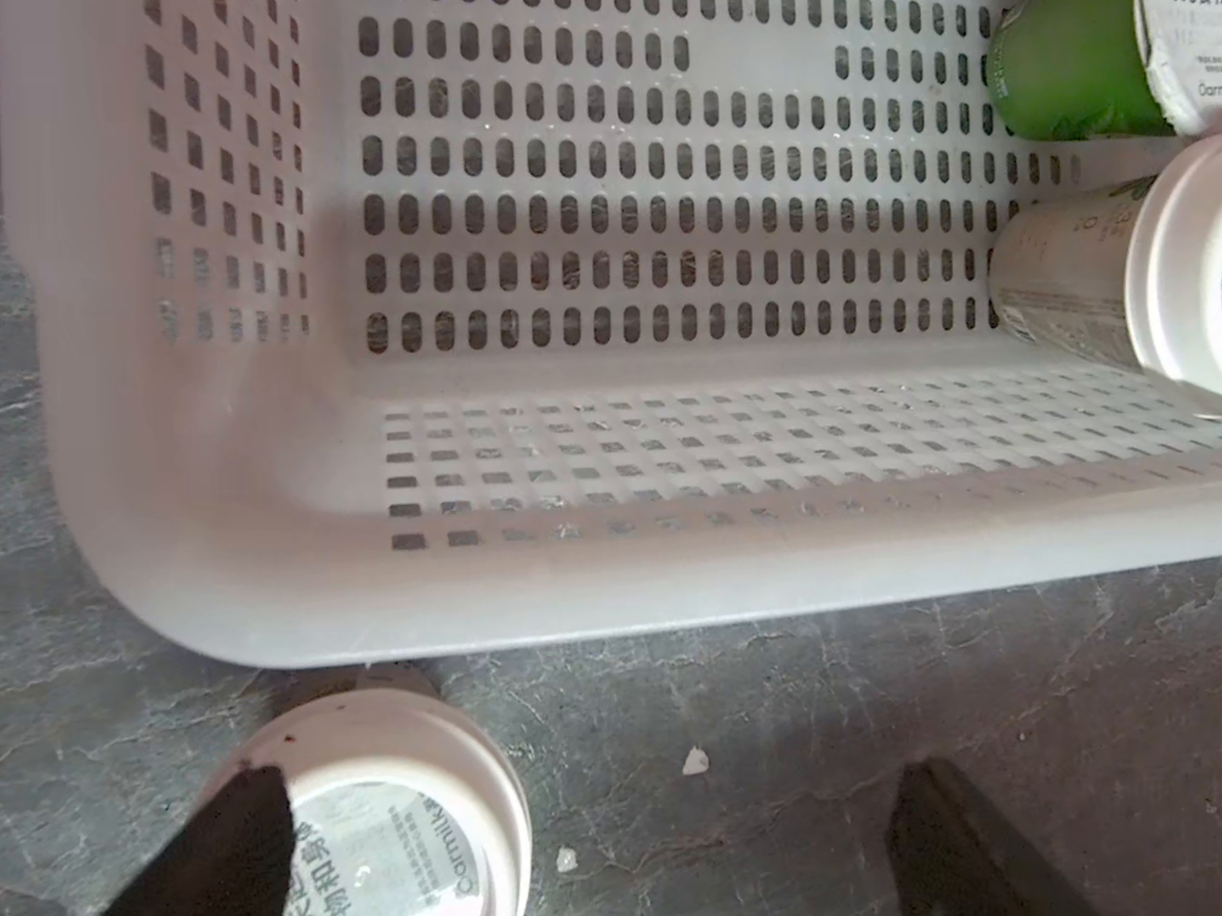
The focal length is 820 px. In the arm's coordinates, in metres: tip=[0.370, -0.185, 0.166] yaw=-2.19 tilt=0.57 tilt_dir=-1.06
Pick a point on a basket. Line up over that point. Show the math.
Basket: at (517, 176)
Where the gripper would land: (519, 662)
Error right in the picture ~ 0.017 m
Error up in the picture ~ 0.102 m
Picture right, in the arm's axes = (cos(yaw), sin(yaw)) = (cos(-2.19), sin(-2.19)) = (-0.580, -0.814)
Picture up, in the arm's axes = (-sin(yaw), cos(yaw)) = (0.814, -0.580)
Move = error right * picture right + error up * picture up = 0.017 * (-0.580, -0.814) + 0.102 * (0.814, -0.580) = (0.073, -0.073) m
Goal = tip + move = (0.370, -0.185) + (0.073, -0.073) = (0.443, -0.258) m
Length of the move = sqrt(0.073**2 + (-0.073)**2) = 0.103 m
Lined up before the move (within 0.02 m)? 0.103 >= 0.02, so no
